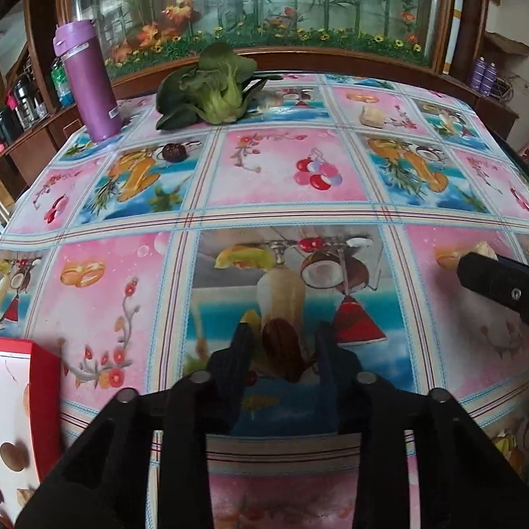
Before I pick it up, is the brown date wider than 30 mm? (Y/N) -> N
For this image, determine the depth of the brown date. Use millimetres. -> 115 mm from the camera.
